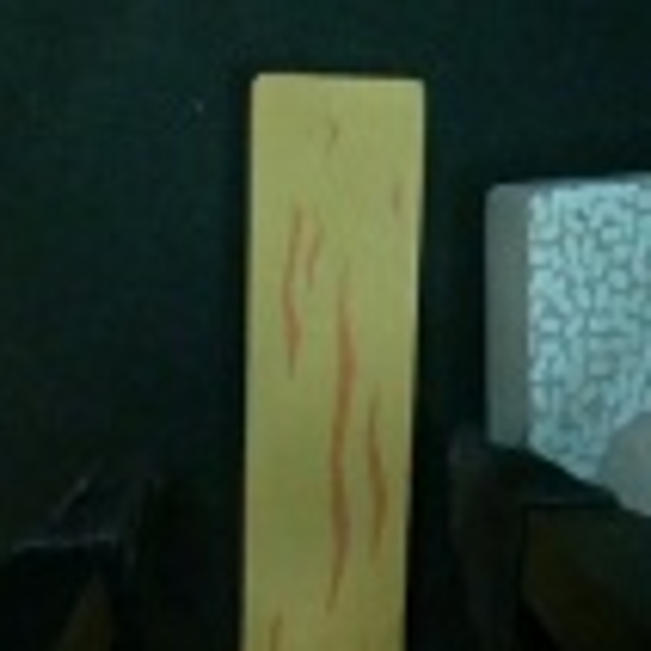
The grey speckled square block at pixel (623, 346) is at a depth of 137 millimetres.
By my estimate, point (322, 500) is 149 millimetres from the camera.
The camera sees point (205, 598) at a depth of 154 millimetres.
In camera coordinates, point (580, 150) has a depth of 156 millimetres.
The distance between the lens and point (224, 574) is 154 millimetres.
Relative to the camera, point (488, 113) sits at a depth of 154 millimetres.
distance from point (205, 598) to the grey speckled square block at pixel (623, 346) is roughly 70 millimetres
